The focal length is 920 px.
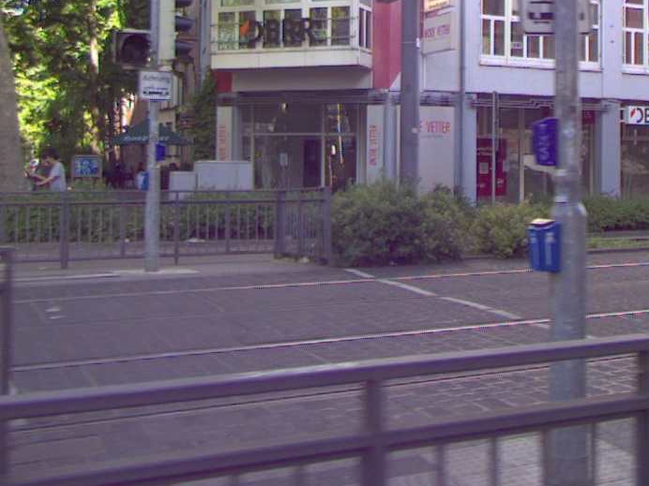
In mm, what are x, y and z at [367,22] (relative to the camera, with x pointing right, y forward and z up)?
(976, 20594, 4806)

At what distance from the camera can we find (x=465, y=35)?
69.8 ft

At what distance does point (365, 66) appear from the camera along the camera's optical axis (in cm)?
2074

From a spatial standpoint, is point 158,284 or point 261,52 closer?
point 158,284

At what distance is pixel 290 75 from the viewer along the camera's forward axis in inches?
849

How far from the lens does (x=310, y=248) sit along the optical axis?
40.7 feet

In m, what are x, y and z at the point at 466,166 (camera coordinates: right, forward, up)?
(3.36, 21.56, 1.73)

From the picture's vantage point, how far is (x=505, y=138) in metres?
30.3

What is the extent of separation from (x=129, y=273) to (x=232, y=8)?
37.4ft

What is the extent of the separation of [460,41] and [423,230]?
10.3 metres

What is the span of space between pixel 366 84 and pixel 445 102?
1.94m

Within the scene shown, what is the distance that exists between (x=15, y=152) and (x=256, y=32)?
6127 mm

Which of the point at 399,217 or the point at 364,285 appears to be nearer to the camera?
the point at 364,285

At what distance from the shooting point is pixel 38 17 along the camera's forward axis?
128ft

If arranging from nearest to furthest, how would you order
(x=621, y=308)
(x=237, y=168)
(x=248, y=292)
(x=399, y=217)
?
(x=621, y=308) → (x=248, y=292) → (x=399, y=217) → (x=237, y=168)

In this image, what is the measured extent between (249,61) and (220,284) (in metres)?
11.9

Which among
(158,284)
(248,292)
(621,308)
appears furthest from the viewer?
(158,284)

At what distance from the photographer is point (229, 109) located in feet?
73.1

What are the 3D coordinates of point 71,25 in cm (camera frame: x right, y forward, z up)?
(-980, 3637, 817)

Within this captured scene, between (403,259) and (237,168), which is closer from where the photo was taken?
(403,259)

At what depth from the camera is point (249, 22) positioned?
21167 millimetres

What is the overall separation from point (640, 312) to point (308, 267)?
4.37 meters

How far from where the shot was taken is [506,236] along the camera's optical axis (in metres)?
12.5
